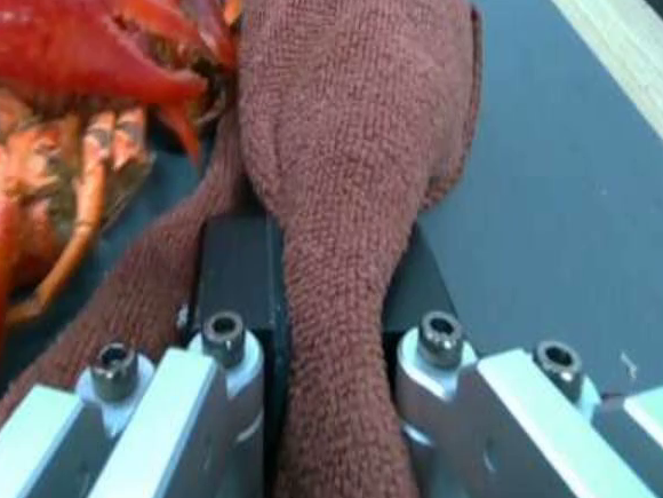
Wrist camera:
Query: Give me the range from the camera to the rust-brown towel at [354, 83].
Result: About 116 mm
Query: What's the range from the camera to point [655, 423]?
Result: About 79 mm
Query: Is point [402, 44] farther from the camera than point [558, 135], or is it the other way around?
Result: Point [558, 135]
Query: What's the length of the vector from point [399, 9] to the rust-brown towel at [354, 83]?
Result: About 21 mm
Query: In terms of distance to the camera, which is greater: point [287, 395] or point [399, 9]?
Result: Point [399, 9]
